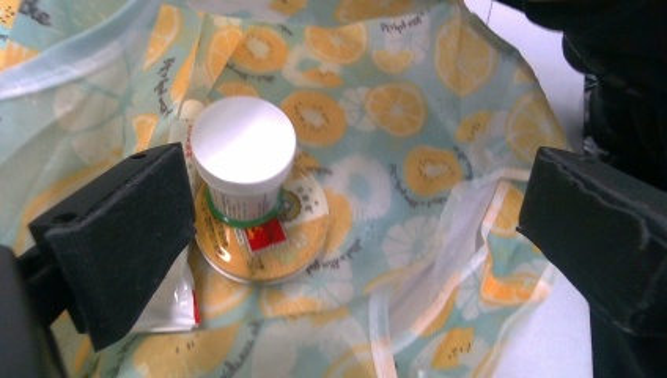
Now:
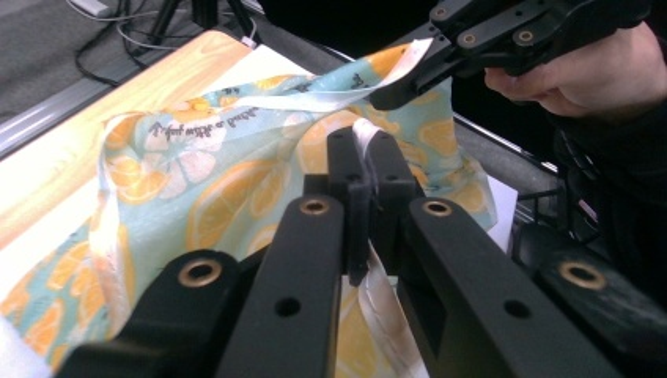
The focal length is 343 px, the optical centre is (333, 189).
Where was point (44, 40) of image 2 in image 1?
out of view
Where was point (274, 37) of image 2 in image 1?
out of view
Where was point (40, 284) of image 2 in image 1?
out of view
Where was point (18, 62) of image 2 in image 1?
out of view
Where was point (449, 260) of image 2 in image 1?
on the gripper
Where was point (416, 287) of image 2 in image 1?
on the gripper
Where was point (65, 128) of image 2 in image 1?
out of view
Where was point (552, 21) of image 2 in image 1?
out of view
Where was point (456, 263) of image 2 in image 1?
on the gripper
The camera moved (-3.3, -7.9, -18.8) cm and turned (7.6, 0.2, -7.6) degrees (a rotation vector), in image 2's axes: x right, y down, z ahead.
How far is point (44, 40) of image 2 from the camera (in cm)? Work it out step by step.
In image 1: out of view, so can't triangulate
Depth ≈ 123.4 cm
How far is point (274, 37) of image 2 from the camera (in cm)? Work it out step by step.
In image 1: out of view, so can't triangulate
Depth ≈ 157.5 cm
